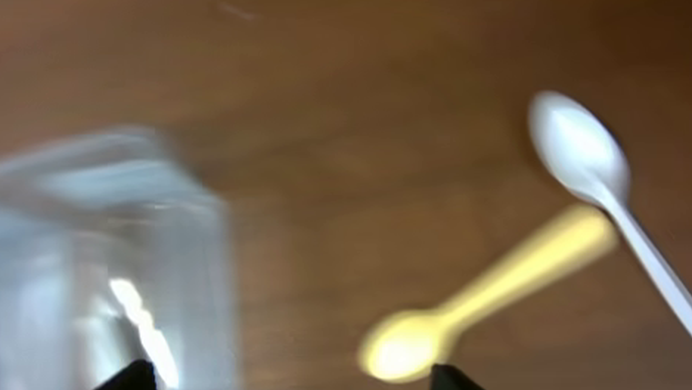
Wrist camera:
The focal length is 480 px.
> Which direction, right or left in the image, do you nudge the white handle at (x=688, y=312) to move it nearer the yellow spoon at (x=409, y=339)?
Left.
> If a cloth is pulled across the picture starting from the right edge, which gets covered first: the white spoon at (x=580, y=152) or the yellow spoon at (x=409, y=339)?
The white spoon.
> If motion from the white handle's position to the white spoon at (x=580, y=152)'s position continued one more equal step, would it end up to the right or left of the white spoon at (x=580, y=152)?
Left.
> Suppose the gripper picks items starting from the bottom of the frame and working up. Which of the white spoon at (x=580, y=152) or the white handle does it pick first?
The white handle.
